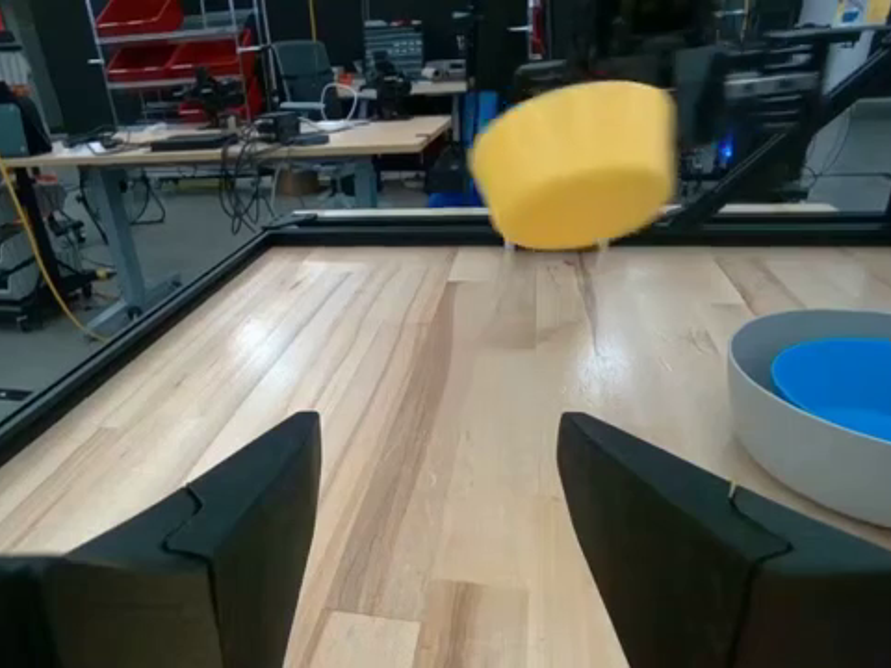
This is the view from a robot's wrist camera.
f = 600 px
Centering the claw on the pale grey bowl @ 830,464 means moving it 8.0 inches to the right and 4.0 inches down.
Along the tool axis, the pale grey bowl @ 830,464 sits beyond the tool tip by 6.1 inches.
